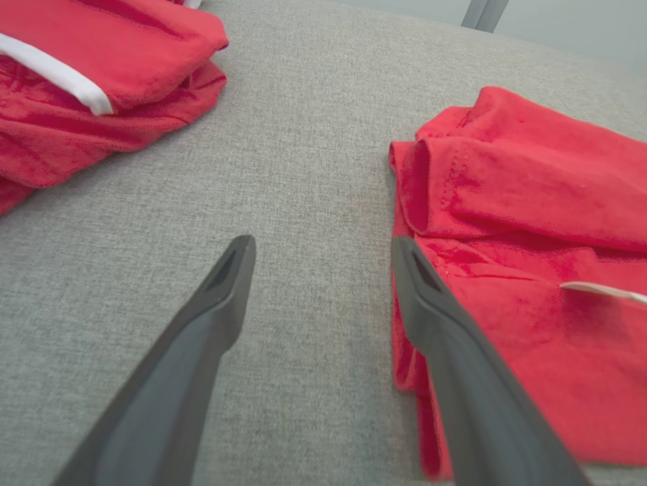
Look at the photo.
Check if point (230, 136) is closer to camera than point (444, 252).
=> No
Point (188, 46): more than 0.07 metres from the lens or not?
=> Yes
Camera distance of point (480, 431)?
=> 0.061 metres
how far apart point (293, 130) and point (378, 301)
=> 0.105 metres
